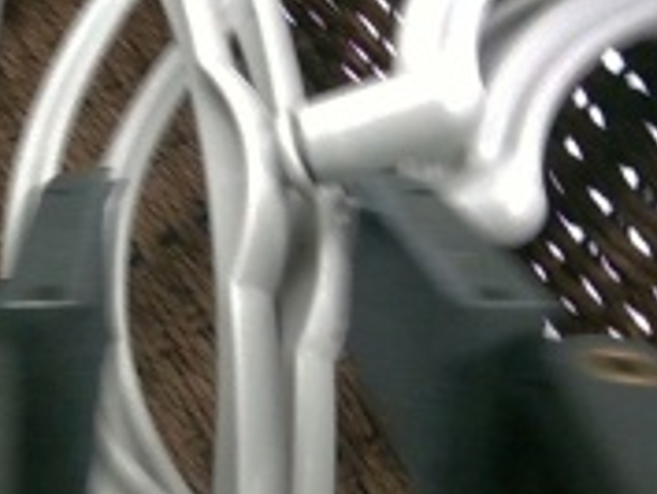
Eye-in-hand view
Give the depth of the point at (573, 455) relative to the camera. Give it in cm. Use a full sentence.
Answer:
The camera is separated from the point at (573, 455) by 6.9 cm.
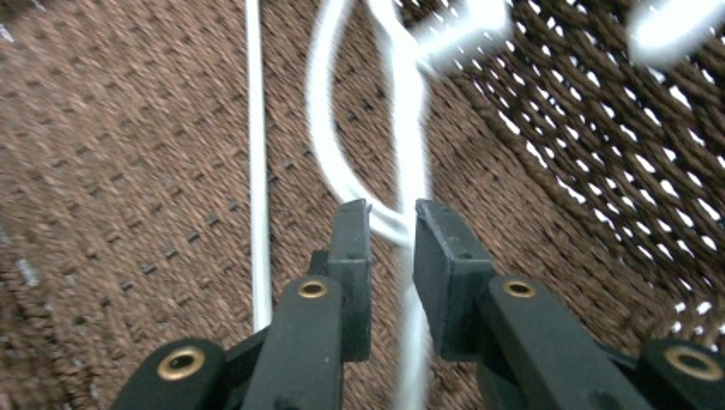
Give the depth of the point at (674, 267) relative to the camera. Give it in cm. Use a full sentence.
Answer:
The camera is separated from the point at (674, 267) by 18.3 cm.
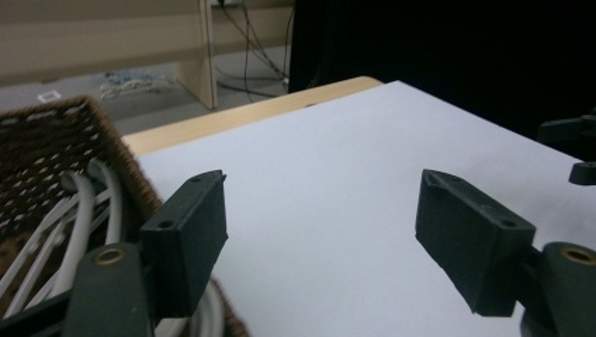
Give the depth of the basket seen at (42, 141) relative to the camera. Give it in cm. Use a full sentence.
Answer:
The camera is separated from the basket seen at (42, 141) by 29.5 cm.
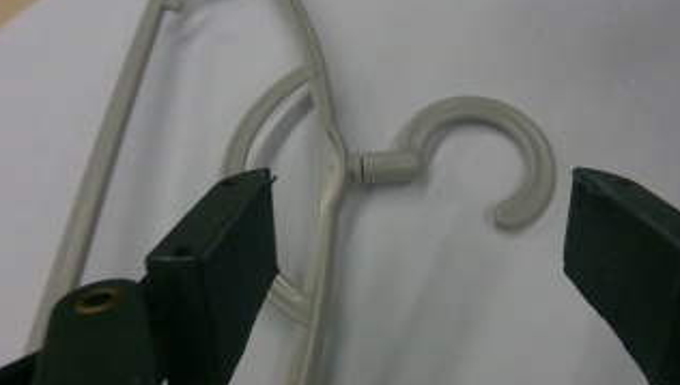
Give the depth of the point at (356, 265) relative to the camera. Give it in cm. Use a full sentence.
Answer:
The camera is separated from the point at (356, 265) by 18.6 cm.
